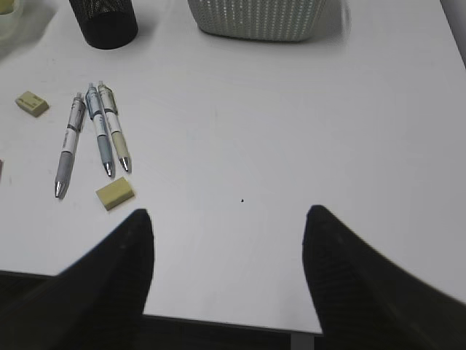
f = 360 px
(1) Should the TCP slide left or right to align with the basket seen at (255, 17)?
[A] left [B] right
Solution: [B]
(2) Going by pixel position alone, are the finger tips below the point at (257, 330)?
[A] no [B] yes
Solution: [A]
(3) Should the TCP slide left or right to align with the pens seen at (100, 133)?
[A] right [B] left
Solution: [B]
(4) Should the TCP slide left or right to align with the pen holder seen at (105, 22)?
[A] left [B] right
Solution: [A]
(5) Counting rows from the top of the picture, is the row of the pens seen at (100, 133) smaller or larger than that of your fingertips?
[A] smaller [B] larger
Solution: [A]
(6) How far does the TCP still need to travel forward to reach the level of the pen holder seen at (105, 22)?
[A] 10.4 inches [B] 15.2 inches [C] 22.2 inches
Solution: [B]
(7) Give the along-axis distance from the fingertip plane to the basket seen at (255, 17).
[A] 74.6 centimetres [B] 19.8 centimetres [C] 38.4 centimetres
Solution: [C]
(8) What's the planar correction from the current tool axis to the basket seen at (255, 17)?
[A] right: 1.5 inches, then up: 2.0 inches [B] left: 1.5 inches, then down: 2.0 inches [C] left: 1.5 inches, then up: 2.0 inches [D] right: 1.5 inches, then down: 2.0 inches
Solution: [A]
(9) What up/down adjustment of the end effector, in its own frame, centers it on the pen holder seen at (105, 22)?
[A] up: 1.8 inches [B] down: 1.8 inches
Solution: [A]
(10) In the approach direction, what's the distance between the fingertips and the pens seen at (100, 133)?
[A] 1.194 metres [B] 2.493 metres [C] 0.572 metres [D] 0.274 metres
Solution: [D]
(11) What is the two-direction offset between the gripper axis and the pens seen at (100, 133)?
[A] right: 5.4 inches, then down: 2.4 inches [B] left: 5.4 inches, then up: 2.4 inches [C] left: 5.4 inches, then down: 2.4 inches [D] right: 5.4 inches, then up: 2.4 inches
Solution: [C]
